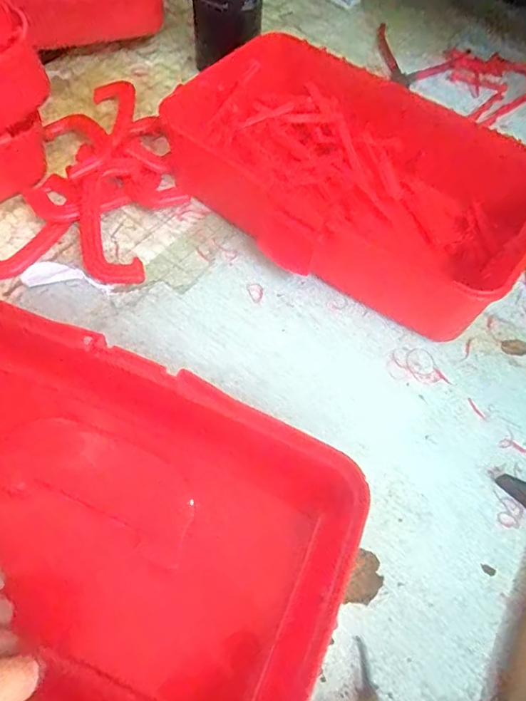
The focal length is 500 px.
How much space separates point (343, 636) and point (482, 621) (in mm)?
97

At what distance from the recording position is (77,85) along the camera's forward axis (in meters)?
0.610

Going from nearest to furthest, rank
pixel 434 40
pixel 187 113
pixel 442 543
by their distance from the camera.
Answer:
pixel 442 543 → pixel 187 113 → pixel 434 40

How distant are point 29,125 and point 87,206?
82mm

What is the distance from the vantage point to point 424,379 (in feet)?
1.427

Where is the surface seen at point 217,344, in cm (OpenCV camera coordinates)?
(-4.0, -0.5, 44.4)

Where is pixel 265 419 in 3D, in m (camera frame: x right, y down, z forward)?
(0.002, 0.046, 0.337)

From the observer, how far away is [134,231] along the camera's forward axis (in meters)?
0.498

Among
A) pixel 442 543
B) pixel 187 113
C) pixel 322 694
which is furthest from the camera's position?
pixel 187 113

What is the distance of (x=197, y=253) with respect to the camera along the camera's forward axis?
1.609 ft

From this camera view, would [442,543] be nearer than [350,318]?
Yes

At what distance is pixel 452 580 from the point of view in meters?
0.357

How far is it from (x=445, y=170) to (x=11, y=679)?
21.64 inches

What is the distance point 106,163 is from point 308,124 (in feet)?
0.720

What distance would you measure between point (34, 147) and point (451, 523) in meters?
0.480

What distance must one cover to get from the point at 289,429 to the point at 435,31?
2.160 feet

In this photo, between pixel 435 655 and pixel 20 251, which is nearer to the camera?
pixel 435 655

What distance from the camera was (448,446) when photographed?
16.00 inches

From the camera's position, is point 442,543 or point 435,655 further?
point 442,543

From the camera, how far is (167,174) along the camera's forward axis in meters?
0.516

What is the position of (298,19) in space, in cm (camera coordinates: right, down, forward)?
(5.1, -46.5, 70.8)

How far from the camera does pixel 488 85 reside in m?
0.652

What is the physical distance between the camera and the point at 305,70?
0.544 metres
